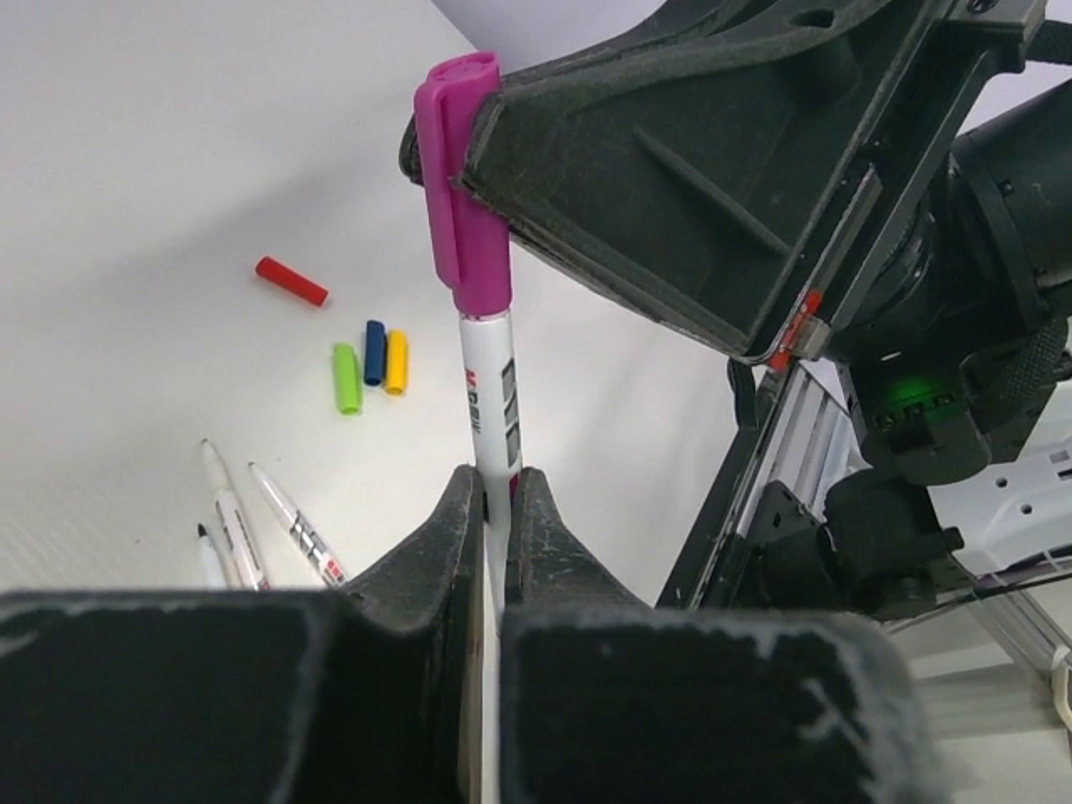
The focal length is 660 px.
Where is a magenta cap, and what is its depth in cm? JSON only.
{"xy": [471, 235], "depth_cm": 10.7}
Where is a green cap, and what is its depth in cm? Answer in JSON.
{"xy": [344, 359], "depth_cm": 38.0}
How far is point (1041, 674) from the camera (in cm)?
70.4
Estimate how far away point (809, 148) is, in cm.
13.7
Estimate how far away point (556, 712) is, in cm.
3.1
